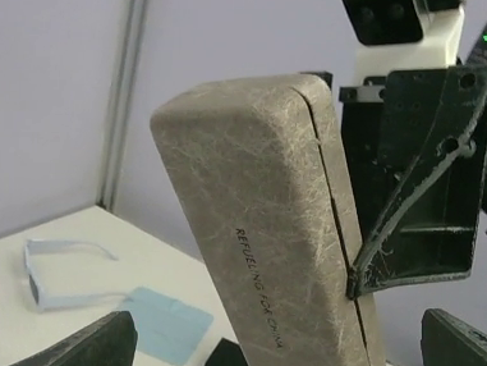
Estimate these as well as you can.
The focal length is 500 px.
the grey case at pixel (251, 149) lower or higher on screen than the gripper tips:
higher
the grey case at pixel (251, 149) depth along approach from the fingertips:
5.0 centimeters
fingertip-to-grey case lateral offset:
0.7 centimeters left
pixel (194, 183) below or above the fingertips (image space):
above
